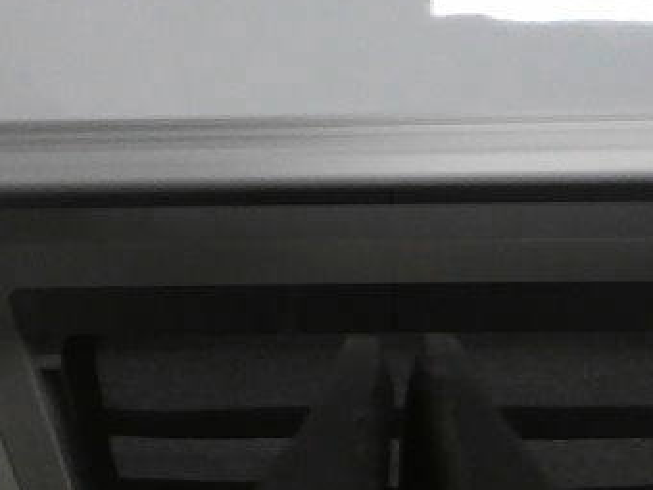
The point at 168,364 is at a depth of 0.365 metres.
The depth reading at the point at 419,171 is 0.253 metres.
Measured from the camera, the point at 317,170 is 0.255 metres away.
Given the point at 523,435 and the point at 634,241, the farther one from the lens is the point at 523,435.
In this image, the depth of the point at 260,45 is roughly 0.253 metres.
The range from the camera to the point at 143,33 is 0.255 metres.
